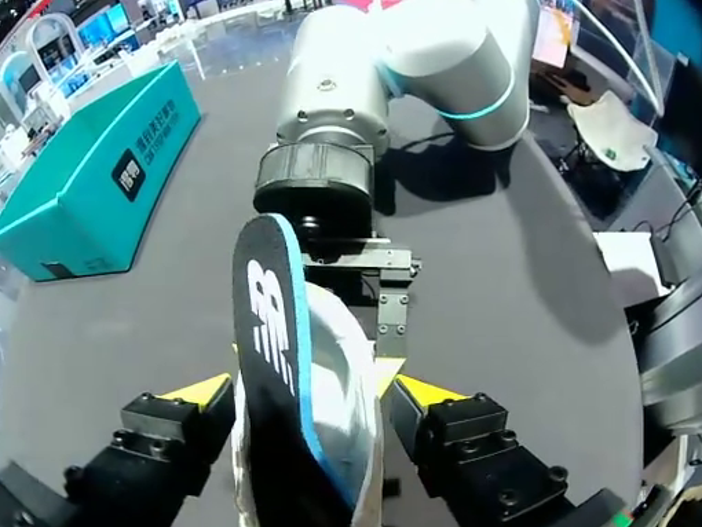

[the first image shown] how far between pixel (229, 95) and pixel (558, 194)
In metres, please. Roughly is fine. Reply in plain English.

~0.65m

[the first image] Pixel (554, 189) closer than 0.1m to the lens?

No.

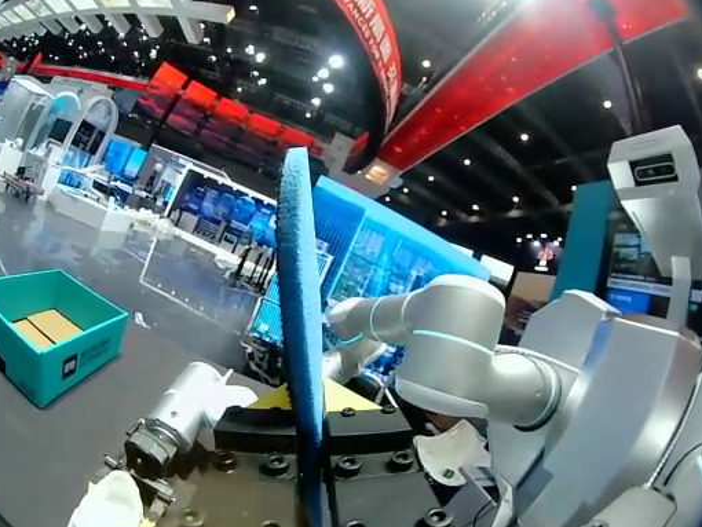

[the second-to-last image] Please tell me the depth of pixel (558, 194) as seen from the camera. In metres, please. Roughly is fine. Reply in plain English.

Depth: 0.33m.

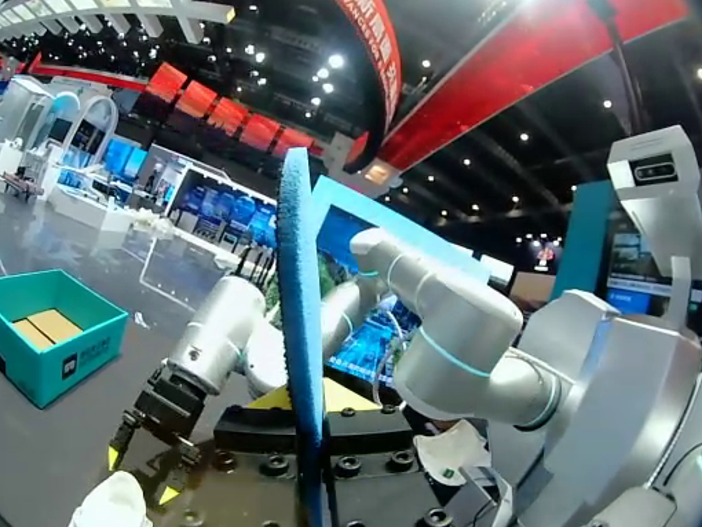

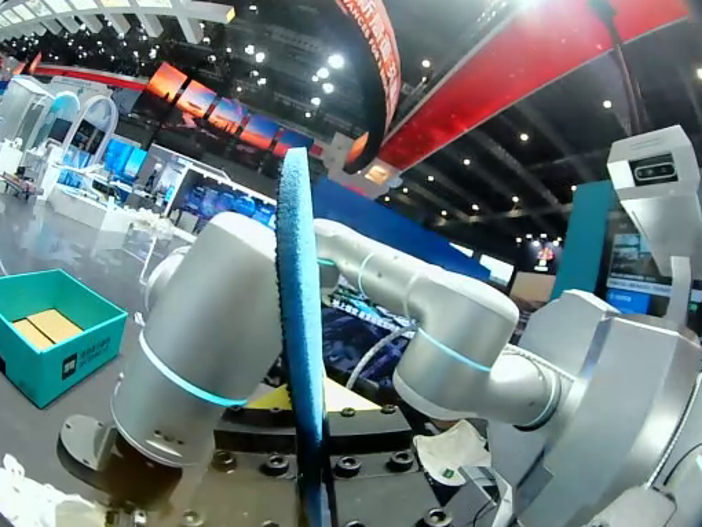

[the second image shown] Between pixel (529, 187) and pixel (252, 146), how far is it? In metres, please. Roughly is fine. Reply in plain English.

They're about 7.43m apart.

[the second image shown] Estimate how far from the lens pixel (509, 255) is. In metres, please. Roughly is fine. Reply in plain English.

Pixel (509, 255) sits about 7.68m away.

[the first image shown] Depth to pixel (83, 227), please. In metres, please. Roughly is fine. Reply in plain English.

It's 0.21m away.

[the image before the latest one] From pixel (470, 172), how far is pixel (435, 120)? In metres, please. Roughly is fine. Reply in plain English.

I get 2.40m.

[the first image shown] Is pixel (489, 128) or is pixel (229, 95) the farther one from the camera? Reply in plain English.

Pixel (229, 95), it's more distant.

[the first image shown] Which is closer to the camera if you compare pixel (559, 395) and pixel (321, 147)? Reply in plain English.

Pretty sure it's pixel (321, 147).

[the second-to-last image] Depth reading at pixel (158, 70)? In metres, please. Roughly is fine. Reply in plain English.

It's roughly 5.25m from the lens.

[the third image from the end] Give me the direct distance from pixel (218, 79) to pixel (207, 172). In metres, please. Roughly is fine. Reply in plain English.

That's roughly 2.79m.

